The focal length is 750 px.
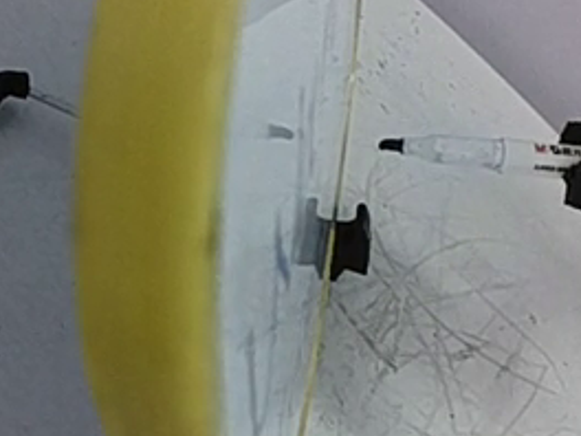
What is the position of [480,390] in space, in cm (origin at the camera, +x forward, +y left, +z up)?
(34.3, -9.1, -8.1)

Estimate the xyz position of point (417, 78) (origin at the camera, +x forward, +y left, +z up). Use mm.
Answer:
(483, -84, 91)

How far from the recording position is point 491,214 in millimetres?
438

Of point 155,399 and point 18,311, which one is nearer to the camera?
point 155,399

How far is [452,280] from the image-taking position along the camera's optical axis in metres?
0.38

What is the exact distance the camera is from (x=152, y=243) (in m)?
0.04

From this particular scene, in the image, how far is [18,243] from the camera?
246 millimetres

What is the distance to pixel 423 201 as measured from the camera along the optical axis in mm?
405

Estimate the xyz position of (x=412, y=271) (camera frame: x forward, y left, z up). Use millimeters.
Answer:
(363, -60, -26)

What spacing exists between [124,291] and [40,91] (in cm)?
27.3

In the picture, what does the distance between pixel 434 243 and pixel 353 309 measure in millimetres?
85

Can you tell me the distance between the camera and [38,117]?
0.28 meters

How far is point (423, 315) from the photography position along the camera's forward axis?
0.35 m

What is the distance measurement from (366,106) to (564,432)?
0.689 feet

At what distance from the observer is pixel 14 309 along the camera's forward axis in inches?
9.09

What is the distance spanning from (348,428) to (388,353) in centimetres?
4.8

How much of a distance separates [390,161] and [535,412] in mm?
154

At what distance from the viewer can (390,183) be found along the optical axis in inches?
15.54
